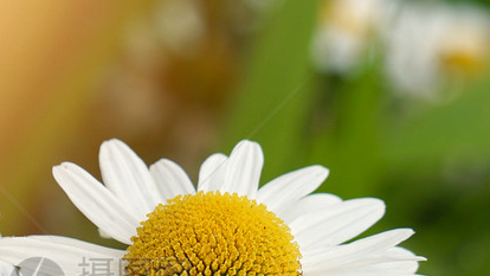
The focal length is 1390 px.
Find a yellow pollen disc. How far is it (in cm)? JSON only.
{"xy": [212, 257], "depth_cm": 15.8}
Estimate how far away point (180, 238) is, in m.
0.158
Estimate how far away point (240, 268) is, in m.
0.158
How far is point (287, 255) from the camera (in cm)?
16.4
